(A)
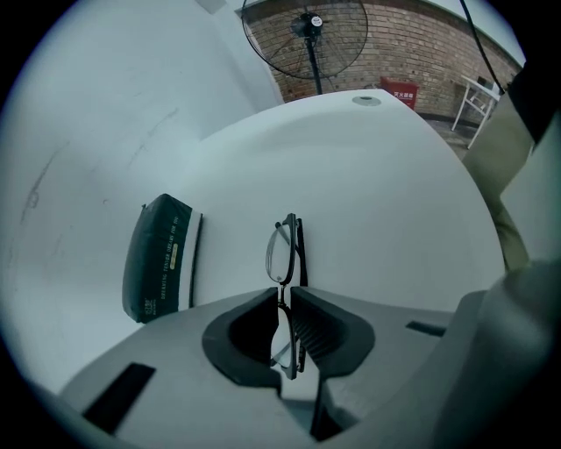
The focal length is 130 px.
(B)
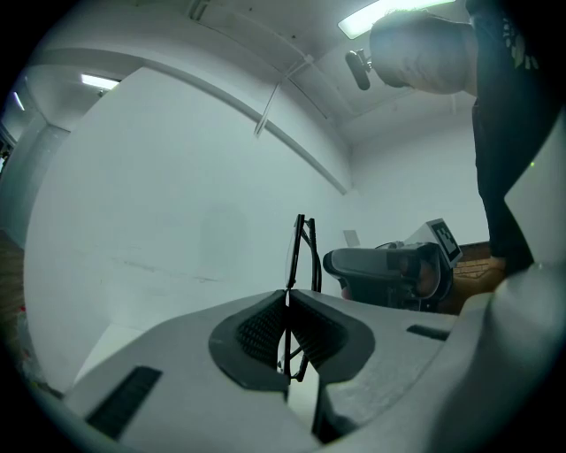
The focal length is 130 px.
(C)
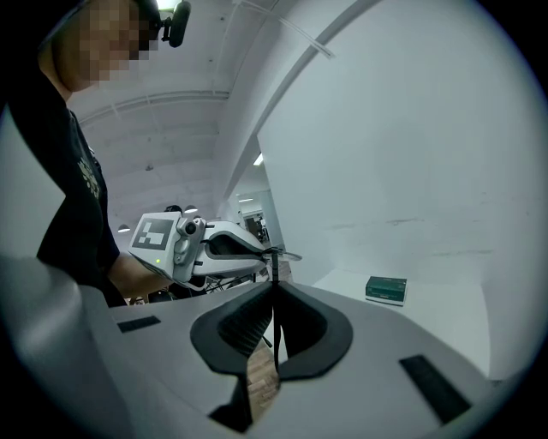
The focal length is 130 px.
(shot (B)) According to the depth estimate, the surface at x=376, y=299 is 4.8 inches from the camera.
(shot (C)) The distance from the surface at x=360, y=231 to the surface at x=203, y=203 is 272.5 inches.
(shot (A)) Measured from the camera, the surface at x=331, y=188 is 6.3 inches away.
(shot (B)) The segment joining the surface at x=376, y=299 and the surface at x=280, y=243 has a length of 29.0 inches.
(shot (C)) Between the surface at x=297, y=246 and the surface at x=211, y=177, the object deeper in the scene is the surface at x=211, y=177.
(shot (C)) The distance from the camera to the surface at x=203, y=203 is 239.2 inches.
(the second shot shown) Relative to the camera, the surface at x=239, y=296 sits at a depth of 24.4 inches.
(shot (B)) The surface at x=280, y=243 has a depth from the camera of 33.3 inches.
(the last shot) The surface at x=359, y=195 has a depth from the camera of 22.2 inches.
